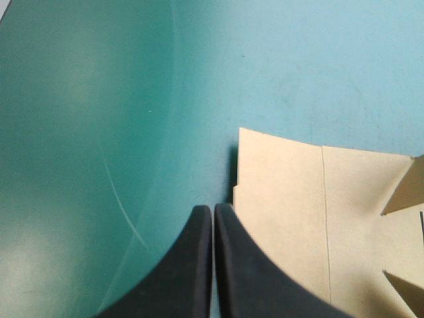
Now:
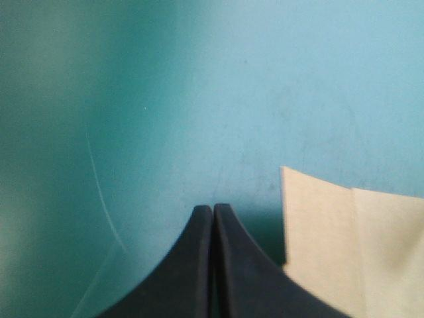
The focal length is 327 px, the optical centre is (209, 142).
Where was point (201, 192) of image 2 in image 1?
[211, 183]
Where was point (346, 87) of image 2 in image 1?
[350, 66]
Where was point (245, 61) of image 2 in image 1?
[242, 55]
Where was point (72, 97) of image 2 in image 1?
[84, 109]
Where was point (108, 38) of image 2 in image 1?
[111, 51]
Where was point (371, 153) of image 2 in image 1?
[383, 128]
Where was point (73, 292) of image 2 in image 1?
[100, 283]
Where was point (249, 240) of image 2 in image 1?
on the gripper
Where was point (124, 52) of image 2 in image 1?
[127, 63]
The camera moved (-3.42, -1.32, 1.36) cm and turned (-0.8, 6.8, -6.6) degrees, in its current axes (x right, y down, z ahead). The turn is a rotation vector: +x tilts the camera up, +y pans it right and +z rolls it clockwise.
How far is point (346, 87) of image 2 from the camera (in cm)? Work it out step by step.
In image 1: (350, 66)
Lens distortion: small
With the camera's turn undone = (350, 66) rotated by (0.8, -6.8, 6.6) degrees = (314, 78)
Shift in x = 314 - 346 = -32 px
Pixels from centre = 314 - 209 = 105 px
Depth = (focal length * move right - pixels from centre * move ahead) / shift = (327 * (-3.42) - 105 * 1.36) / (-32) = (-1118.34 - 142.8) / (-32) = -1261.14 / (-32) = 39.4 cm
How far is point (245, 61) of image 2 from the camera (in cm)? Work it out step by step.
In image 1: (242, 55)
Lens distortion: small
With the camera's turn undone = (242, 55) rotated by (0.8, -6.8, 6.6) degrees = (213, 53)
Shift in x = 213 - 245 = -32 px
Pixels from centre = 213 - 209 = 4 px
Depth = (focal length * move right - pixels from centre * move ahead) / shift = (327 * (-3.42) - 4 * 1.36) / (-32) = (-1118.34 - 5.44) / (-32) = -1123.78 / (-32) = 35.1 cm
